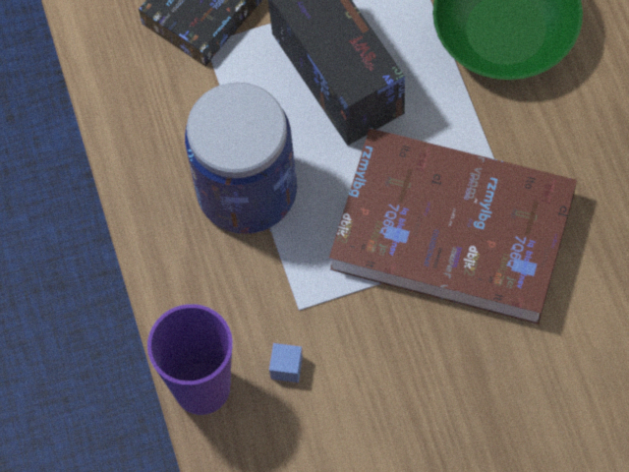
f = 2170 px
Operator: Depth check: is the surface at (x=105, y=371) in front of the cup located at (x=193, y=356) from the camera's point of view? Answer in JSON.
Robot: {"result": false}
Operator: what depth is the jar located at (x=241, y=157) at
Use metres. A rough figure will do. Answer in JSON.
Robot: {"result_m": 1.8}
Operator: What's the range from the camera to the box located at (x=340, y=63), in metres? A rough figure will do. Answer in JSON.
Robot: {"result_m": 1.9}
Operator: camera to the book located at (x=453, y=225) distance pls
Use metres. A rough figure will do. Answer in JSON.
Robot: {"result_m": 1.9}
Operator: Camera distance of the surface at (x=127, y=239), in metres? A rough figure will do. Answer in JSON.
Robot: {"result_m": 1.9}
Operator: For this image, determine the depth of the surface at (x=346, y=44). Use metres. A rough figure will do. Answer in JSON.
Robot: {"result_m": 1.9}
